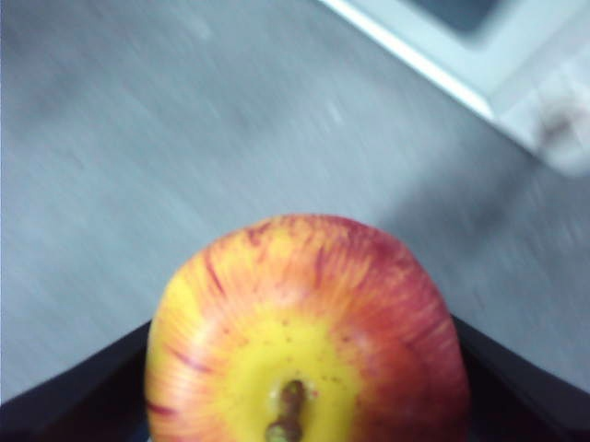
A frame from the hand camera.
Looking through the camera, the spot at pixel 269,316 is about 2.7 in away.
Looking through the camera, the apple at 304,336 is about 2.7 in away.
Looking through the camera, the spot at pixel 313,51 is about 12.4 in away.
